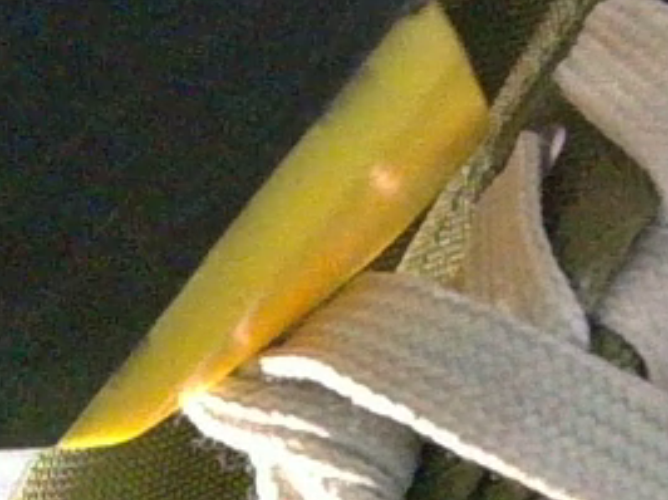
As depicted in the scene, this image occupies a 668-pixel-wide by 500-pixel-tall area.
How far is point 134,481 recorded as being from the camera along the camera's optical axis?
101 millimetres

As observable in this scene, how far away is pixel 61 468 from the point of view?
10.1 centimetres

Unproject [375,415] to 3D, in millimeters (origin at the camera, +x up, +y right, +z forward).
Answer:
(-12, 3, 69)

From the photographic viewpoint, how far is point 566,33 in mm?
88

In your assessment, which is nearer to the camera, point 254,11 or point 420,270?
point 254,11

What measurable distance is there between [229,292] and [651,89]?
0.04 m

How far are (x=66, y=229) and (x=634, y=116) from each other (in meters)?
0.05

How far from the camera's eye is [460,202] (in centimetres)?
8.0

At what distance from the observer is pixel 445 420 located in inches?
2.50

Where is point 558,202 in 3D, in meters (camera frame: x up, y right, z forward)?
(0.004, 0.018, 0.077)

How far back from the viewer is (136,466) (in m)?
0.10

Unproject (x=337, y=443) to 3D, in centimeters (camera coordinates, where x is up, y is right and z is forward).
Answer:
(-1.3, 0.0, 6.8)

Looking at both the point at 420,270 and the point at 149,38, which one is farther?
the point at 420,270

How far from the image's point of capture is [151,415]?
6.4 cm

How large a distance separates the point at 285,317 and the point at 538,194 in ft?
0.08

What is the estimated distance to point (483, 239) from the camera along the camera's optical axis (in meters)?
0.08

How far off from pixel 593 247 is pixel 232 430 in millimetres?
30

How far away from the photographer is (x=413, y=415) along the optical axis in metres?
0.06

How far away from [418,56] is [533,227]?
0.03 m
